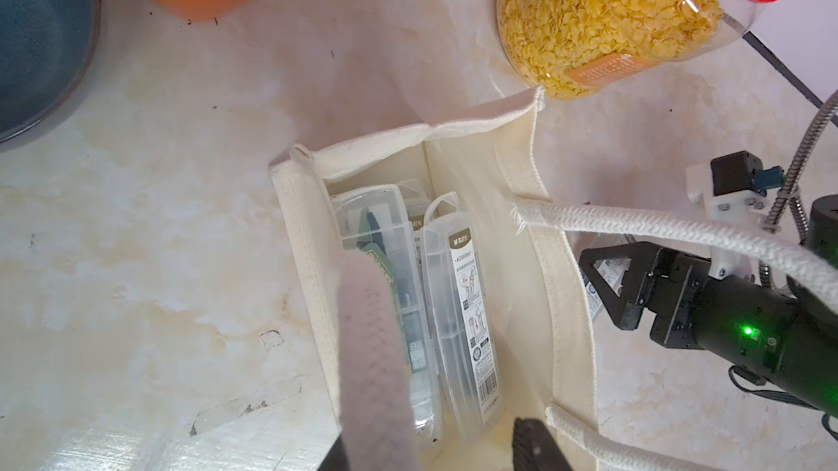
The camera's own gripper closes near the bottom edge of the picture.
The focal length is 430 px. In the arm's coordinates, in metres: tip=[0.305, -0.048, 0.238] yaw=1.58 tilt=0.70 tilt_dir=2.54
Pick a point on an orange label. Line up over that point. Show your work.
Orange label: at (604, 70)
Spot straight below the gripper: (293, 317)
Error right in the picture ~ 0.218 m
Error up in the picture ~ 0.175 m
Picture right, in the arm's axes = (cos(yaw), sin(yaw)) = (cos(1.58), sin(1.58)) = (-0.009, 1.000)
Picture up, in the arm's axes = (-sin(yaw), cos(yaw)) = (-1.000, -0.009)
Move = error right * picture right + error up * picture up = 0.218 * (-0.009, 1.000) + 0.175 * (-1.000, -0.009) = (-0.177, 0.216) m
Target = tip + move = (0.305, -0.048) + (-0.177, 0.216) = (0.128, 0.168) m
Distance to move = sqrt((-0.177)**2 + 0.216**2) = 0.279 m
Already lined up (within 0.02 m)? 0.279 >= 0.02, so no
